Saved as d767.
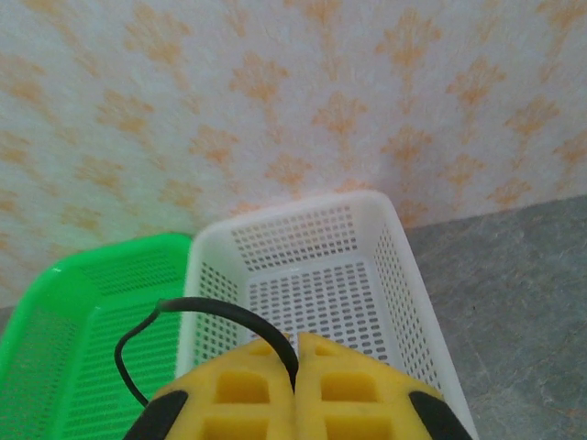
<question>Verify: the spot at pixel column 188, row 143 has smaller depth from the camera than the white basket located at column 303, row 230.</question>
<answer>yes</answer>
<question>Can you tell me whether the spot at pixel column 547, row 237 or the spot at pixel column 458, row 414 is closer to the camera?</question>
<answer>the spot at pixel column 458, row 414</answer>
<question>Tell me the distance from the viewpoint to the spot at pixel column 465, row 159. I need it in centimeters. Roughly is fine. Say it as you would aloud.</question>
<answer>forty-four centimetres</answer>
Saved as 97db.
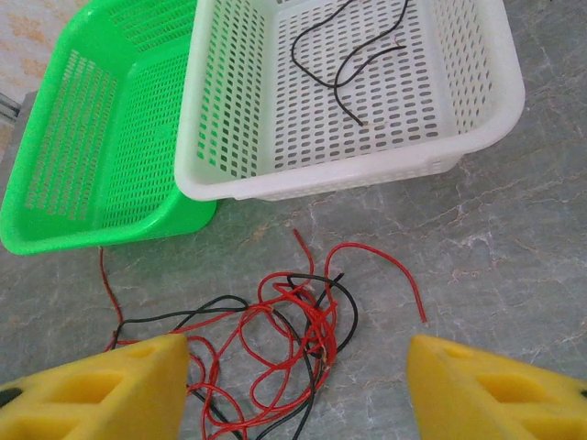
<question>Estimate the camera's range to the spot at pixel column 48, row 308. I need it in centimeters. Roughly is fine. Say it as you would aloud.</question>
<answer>forty-six centimetres</answer>
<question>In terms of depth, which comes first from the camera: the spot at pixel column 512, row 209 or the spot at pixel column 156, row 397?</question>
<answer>the spot at pixel column 156, row 397</answer>
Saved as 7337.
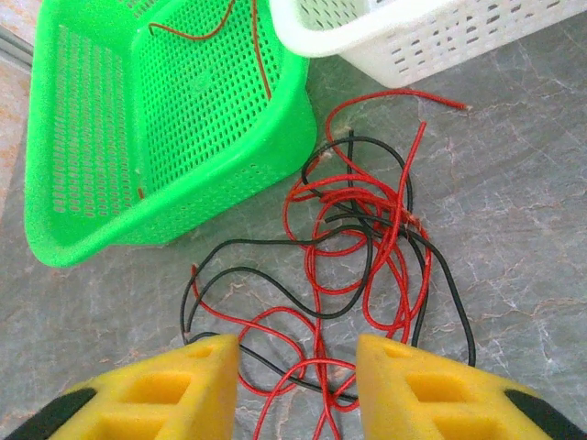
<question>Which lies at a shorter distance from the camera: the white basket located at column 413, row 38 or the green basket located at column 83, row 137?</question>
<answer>the white basket</answer>
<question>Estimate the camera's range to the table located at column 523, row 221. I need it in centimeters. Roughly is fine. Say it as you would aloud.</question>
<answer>twenty-one centimetres</answer>
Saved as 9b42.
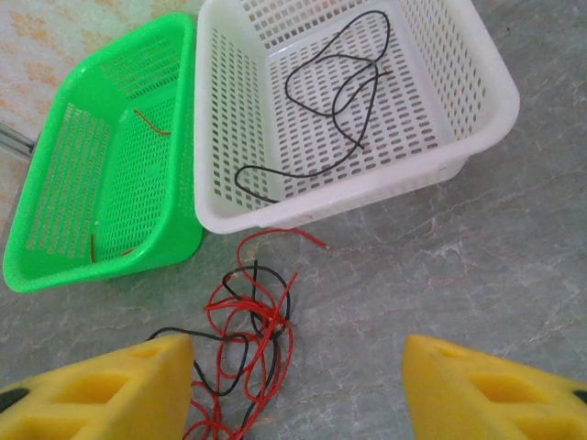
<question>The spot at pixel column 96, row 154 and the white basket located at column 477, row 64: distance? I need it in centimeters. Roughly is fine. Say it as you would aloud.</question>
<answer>fifty-five centimetres</answer>
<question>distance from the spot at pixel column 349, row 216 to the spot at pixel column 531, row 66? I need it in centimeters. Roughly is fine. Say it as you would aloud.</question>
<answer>twenty-three centimetres</answer>
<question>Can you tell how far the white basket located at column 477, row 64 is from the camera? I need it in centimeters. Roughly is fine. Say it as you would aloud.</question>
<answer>twenty-six centimetres</answer>
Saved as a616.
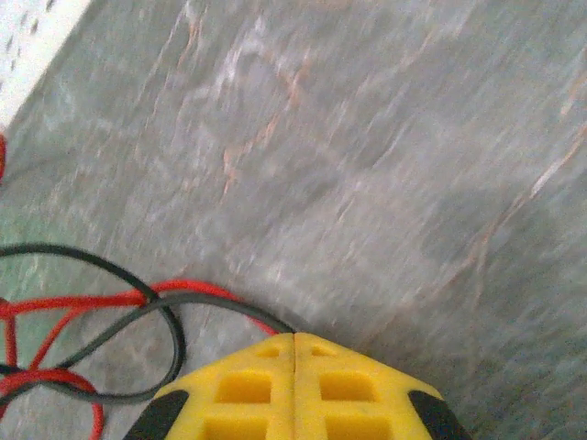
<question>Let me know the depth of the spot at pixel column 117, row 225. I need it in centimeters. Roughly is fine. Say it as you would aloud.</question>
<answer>thirteen centimetres</answer>
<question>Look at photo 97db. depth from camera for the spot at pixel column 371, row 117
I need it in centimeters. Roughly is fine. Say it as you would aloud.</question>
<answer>thirty-seven centimetres</answer>
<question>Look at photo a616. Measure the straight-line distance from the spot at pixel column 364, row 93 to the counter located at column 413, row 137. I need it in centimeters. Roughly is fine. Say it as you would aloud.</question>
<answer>two centimetres</answer>
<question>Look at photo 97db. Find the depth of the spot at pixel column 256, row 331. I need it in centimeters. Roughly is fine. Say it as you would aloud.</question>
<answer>thirty-four centimetres</answer>
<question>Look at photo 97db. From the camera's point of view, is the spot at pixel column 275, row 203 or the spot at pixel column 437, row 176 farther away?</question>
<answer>the spot at pixel column 275, row 203</answer>
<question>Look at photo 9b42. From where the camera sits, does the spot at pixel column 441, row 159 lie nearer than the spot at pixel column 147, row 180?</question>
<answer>yes</answer>
